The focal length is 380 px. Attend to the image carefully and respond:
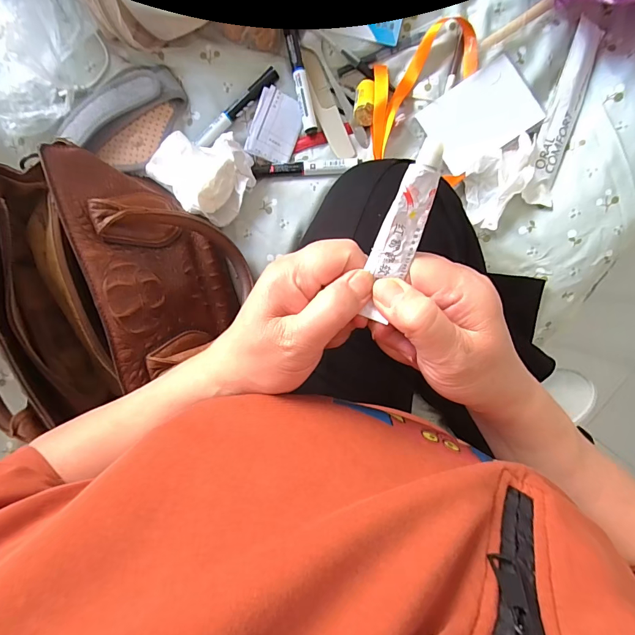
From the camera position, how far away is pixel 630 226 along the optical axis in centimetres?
44.4

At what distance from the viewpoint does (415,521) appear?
15.9cm

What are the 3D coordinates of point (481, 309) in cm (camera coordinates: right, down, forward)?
(8.6, -0.4, 19.9)

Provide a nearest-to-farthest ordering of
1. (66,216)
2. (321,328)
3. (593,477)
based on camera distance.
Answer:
1. (321,328)
2. (593,477)
3. (66,216)

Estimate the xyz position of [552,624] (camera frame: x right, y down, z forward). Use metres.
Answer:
(0.091, 0.119, 0.147)

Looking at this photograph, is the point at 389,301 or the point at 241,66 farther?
the point at 241,66

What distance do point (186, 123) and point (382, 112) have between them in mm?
240

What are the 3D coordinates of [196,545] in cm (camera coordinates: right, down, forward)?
(-4.5, 8.6, 14.2)

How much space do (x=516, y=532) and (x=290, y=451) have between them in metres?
0.116

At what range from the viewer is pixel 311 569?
0.428ft

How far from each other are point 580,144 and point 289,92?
0.351m

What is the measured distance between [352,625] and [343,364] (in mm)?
258

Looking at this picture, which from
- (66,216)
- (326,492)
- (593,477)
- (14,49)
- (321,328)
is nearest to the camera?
(326,492)

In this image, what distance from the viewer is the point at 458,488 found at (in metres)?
0.177

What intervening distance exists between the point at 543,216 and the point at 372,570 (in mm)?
450

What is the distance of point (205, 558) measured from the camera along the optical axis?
5.41 inches

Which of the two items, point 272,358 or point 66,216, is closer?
point 272,358

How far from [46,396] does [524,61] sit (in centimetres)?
62.7

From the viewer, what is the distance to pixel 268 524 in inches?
6.10

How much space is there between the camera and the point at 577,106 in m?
0.451

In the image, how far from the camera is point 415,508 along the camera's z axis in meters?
0.162

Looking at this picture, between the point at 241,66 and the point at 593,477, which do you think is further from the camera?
the point at 241,66

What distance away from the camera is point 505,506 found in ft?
0.631
